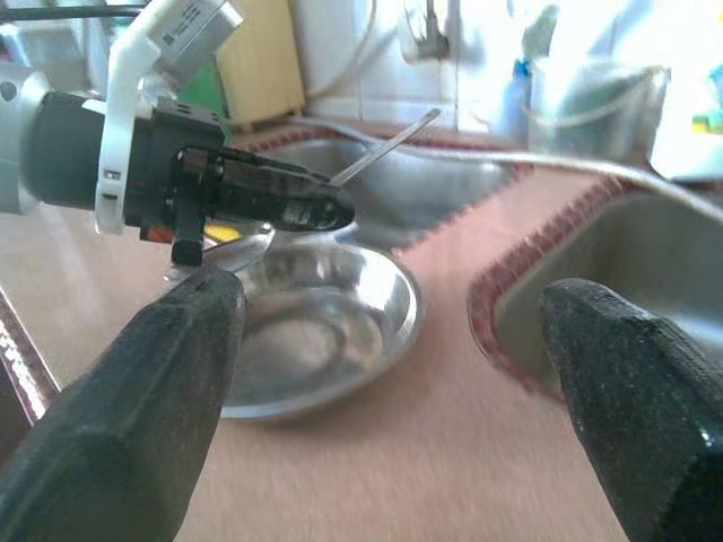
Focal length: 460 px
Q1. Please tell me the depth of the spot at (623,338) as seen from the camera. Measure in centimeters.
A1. Estimated at 7.0 cm.

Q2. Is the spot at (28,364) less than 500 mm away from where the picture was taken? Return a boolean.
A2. True

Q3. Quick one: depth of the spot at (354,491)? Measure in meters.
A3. It's about 0.166 m away.

